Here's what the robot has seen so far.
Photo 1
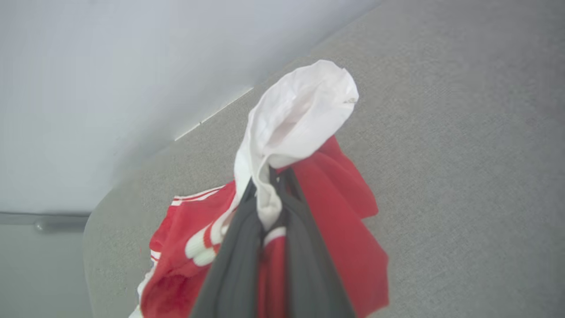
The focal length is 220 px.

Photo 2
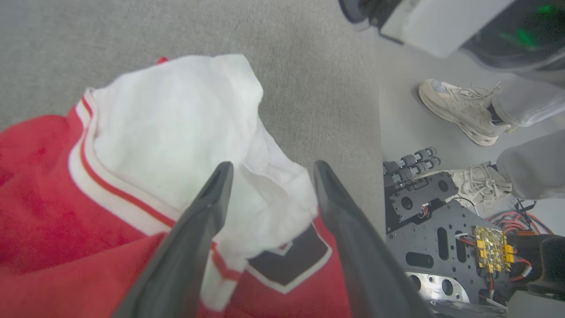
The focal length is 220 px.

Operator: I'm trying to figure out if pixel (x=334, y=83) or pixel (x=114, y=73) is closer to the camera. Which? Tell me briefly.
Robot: The closer one is pixel (x=114, y=73).
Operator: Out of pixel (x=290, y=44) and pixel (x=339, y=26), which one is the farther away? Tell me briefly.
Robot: Looks like pixel (x=339, y=26).
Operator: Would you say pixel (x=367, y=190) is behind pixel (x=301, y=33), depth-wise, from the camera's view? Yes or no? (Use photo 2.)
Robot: no
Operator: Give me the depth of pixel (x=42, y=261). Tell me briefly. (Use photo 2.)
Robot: 10.3 centimeters or so.
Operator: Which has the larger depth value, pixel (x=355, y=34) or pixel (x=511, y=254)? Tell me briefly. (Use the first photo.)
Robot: That would be pixel (x=355, y=34).
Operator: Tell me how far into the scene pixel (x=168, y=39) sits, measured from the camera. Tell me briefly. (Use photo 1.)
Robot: I'd say 38.9 centimeters.
